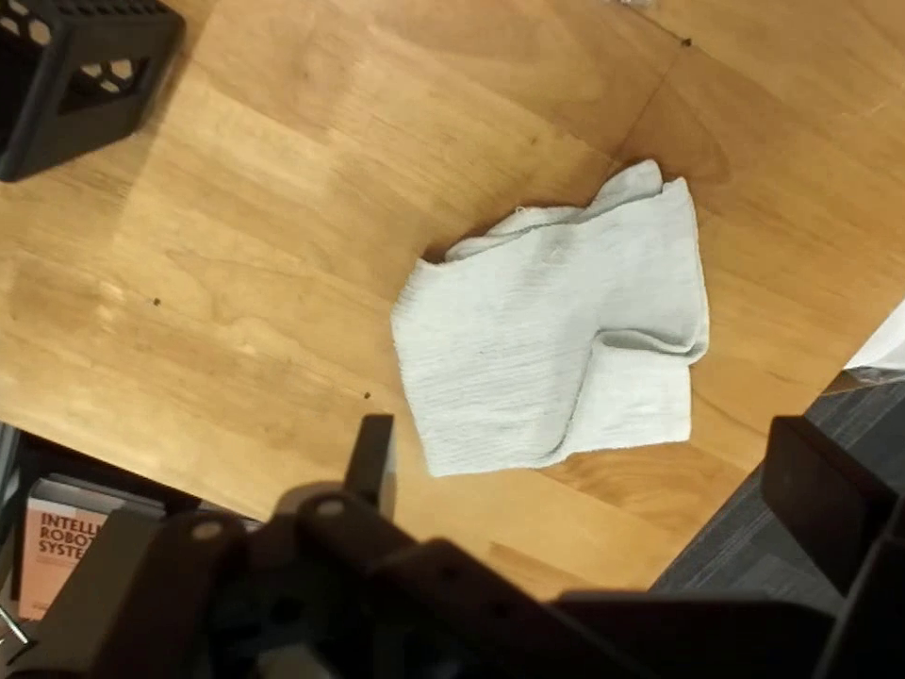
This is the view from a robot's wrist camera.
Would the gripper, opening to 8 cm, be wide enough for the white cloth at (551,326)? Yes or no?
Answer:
No
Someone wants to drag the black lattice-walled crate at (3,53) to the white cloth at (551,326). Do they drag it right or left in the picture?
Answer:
Right
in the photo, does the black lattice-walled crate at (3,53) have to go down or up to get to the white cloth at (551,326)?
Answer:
Down
